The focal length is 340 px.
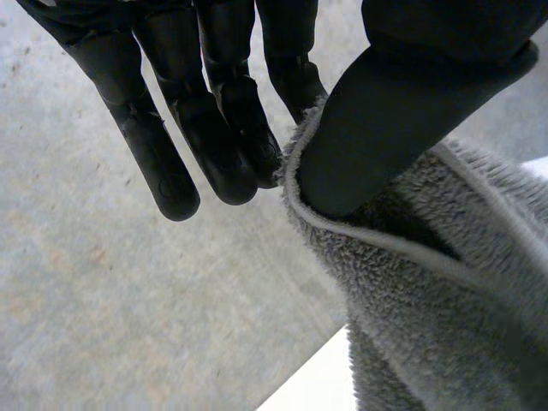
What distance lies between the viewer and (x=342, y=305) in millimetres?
708

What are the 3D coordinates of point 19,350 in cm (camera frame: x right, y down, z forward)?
(-42.1, 23.4, 54.9)

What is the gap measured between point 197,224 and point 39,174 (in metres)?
0.29

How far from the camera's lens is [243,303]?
654 mm

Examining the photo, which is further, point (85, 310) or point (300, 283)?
point (300, 283)

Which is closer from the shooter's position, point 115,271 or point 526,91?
point 115,271

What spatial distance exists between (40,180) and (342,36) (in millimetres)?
720

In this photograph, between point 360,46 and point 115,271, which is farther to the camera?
point 360,46

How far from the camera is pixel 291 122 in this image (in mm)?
736

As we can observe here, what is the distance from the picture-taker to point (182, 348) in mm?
614

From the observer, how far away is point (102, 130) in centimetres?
63.0

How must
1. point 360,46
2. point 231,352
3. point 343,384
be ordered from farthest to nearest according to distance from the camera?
point 360,46, point 231,352, point 343,384

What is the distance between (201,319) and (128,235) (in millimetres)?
206

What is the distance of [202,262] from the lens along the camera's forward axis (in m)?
0.65

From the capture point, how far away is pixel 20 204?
0.58m

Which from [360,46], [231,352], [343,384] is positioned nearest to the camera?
[343,384]

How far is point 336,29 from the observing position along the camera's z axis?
81.0cm

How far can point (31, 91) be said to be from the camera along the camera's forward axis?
608 millimetres

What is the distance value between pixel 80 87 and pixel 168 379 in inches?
22.30

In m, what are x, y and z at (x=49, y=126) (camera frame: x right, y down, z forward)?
(-0.411, -0.150, 0.607)

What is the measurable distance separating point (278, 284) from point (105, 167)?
1.313ft

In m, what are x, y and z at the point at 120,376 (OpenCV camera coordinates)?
(-0.270, 0.293, 0.581)

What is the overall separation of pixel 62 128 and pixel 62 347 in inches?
15.27
